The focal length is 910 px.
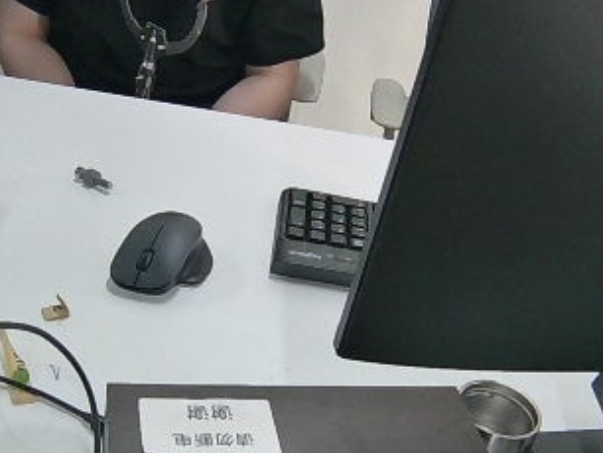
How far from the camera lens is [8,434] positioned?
0.58 metres

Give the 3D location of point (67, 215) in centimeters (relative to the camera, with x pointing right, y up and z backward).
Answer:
(-21.0, 1.0, -81.0)

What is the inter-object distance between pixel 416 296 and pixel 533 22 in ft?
0.49

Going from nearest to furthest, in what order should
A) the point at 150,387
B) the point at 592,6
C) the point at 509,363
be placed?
the point at 592,6, the point at 509,363, the point at 150,387

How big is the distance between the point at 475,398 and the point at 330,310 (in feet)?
0.57

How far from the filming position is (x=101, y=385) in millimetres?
635

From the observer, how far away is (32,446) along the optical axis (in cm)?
57.2

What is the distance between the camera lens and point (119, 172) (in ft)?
2.92

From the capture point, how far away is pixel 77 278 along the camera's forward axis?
28.87 inches

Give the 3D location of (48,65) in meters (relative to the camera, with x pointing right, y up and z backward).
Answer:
(-0.390, 0.247, -1.398)

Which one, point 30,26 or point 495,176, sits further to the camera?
point 30,26

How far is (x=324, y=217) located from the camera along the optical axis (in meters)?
0.85

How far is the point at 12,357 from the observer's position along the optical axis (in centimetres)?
63.6

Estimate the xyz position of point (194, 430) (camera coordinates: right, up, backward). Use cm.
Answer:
(-6.2, -11.8, -51.8)

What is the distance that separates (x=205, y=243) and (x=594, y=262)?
0.38 metres

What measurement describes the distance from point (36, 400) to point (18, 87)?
0.51m

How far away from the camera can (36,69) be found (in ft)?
4.56

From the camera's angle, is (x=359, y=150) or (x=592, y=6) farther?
(x=359, y=150)

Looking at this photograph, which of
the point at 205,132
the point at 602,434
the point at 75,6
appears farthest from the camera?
the point at 75,6

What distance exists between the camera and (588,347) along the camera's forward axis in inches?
20.17

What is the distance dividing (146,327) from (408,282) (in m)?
0.30

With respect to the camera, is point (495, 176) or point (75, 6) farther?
point (75, 6)

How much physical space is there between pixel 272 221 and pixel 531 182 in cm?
45.3
